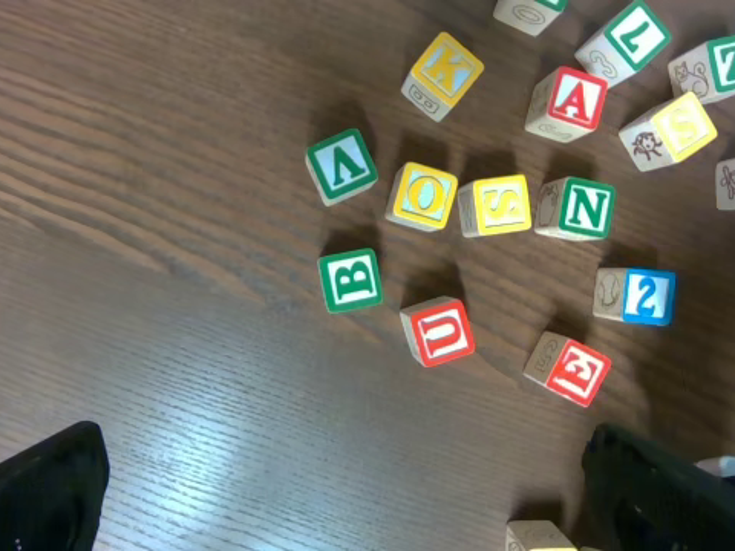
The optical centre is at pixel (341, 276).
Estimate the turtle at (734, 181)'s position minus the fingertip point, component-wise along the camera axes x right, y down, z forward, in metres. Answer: (0.236, -0.091, 0.200)
